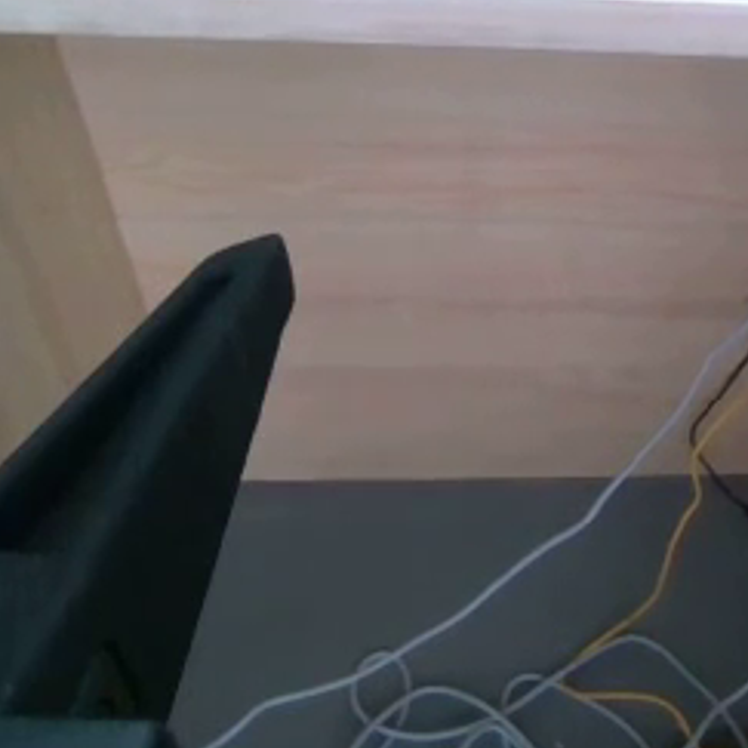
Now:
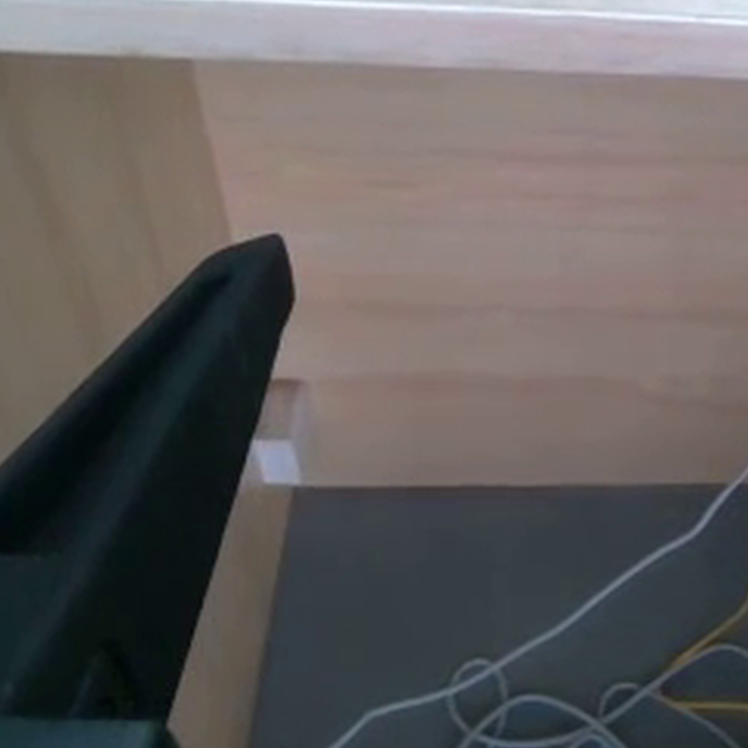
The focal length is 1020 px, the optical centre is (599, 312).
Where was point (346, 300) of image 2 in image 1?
hidden
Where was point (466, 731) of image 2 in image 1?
[366, 722]
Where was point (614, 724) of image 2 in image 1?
[515, 715]
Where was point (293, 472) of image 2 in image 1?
hidden
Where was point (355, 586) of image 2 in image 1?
[263, 576]
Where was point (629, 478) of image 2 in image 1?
[544, 470]
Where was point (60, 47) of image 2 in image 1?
out of view
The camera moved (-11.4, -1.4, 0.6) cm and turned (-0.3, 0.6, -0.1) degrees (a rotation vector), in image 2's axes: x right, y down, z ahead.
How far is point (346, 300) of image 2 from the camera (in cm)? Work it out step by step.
In image 1: hidden, so can't triangulate
Estimated depth: about 95.9 cm
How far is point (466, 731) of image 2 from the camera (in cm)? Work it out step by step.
In image 1: (366, 722)
Lens distortion: small
Without the rotation = (366, 722) rotated by (0.3, -0.6, 0.1) degrees = (355, 716)
Parallax in x = 355 - 466 = -111 px
Pixels from centre = 355 - 599 = -244 px
Depth = (focal length * move right - pixels from centre * move ahead) / parallax = (1020 * (-11.4) - (-244) * 0.6) / (-111) = (-11628 - (-146.4)) / (-111) = -11481.6 / (-111) = 103.4 cm
